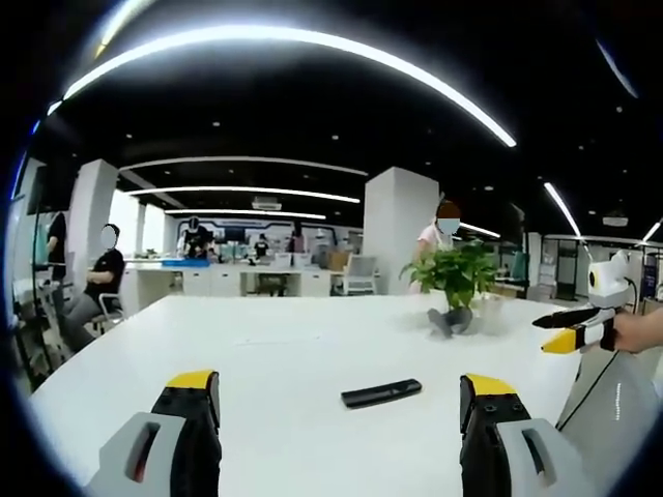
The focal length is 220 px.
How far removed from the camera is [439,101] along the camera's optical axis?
1.489 metres

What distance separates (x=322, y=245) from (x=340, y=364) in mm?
3133

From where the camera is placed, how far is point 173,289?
2217 millimetres

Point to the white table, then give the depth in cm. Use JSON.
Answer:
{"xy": [281, 353], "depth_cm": 49.3}

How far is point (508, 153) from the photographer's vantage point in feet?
6.368

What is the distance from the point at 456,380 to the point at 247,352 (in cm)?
48.2

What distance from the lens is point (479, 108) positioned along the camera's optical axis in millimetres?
1260

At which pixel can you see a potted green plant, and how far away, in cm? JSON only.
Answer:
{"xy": [454, 279], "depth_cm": 69.9}

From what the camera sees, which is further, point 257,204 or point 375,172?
point 257,204

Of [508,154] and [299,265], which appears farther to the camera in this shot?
[299,265]

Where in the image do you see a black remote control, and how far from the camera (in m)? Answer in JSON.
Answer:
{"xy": [381, 392], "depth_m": 0.331}

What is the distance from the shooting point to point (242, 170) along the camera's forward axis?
335.2cm

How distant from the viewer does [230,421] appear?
0.754 feet

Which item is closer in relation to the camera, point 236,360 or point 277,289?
point 236,360

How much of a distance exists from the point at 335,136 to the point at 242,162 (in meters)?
1.658

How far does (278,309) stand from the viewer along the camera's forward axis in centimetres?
89.5

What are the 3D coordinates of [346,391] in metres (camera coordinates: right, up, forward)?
(0.006, -0.226, 0.355)

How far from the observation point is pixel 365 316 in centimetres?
88.1

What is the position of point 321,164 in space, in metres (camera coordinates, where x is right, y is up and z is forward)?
(-0.342, 1.667, 3.232)

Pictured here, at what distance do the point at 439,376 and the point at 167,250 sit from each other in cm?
571.0
